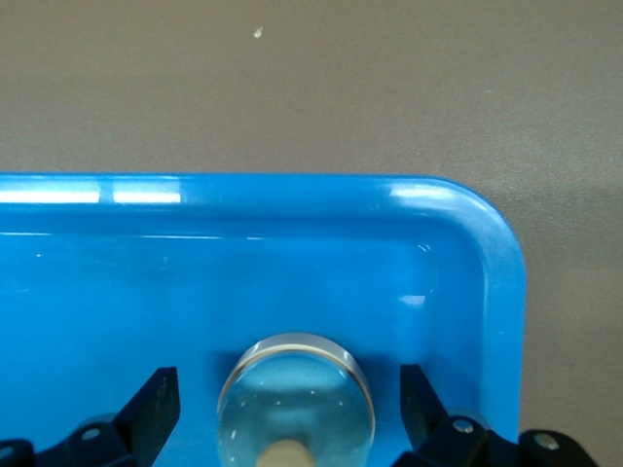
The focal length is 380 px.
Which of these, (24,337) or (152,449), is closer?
(152,449)

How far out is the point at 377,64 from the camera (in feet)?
0.508

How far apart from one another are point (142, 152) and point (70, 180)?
0.040m

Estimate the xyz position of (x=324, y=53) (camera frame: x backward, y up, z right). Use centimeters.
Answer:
(-15.6, 7.5, 0.5)

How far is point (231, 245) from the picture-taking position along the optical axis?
0.160 metres

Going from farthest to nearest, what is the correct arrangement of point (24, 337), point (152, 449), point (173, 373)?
point (24, 337), point (173, 373), point (152, 449)

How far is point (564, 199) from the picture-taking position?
0.154 meters

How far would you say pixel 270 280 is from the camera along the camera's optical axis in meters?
0.161

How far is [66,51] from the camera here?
162mm

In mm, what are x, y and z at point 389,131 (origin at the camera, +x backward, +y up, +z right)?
(-156, 43, 32)

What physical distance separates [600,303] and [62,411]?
0.241 meters

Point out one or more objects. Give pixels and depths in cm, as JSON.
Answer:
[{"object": "shiny domed bell", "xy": [295, 409], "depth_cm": 13.0}, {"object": "blue tray", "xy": [501, 271], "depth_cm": 12.6}]

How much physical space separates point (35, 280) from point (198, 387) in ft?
0.287

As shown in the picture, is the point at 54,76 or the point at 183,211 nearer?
the point at 183,211

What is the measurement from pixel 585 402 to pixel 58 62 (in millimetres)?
270

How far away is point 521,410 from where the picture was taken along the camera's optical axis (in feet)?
0.527

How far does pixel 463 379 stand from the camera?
0.139m

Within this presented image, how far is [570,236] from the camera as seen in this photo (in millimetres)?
155
